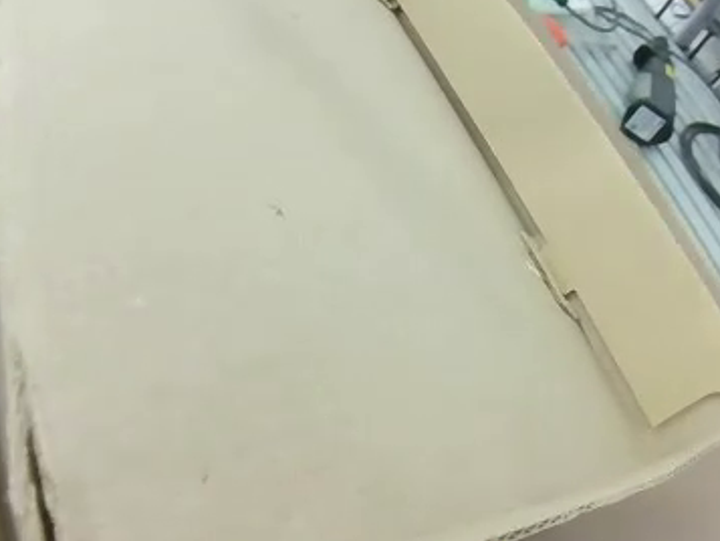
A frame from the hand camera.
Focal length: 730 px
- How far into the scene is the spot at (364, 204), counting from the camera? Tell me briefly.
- Estimated at 188 mm.
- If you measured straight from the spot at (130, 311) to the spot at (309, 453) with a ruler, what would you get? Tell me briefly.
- Roughly 36 mm.
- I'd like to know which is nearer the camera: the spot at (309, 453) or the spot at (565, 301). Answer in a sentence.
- Pretty sure it's the spot at (309, 453).
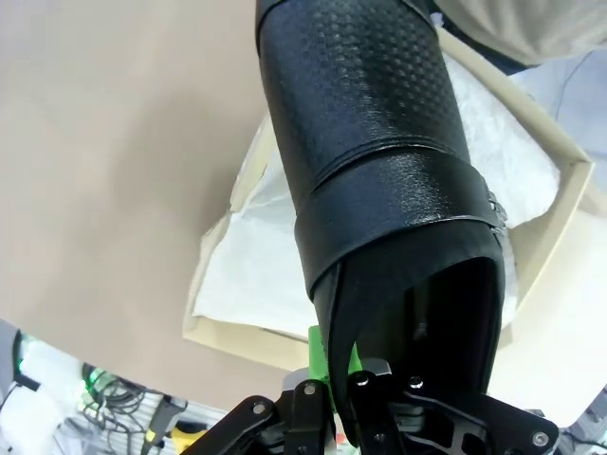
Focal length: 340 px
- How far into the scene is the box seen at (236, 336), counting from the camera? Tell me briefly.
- Estimated at 427 mm.
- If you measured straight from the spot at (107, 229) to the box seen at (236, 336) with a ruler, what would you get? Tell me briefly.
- Roughly 214 mm.
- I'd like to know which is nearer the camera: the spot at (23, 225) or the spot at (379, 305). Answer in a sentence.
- Pretty sure it's the spot at (379, 305).
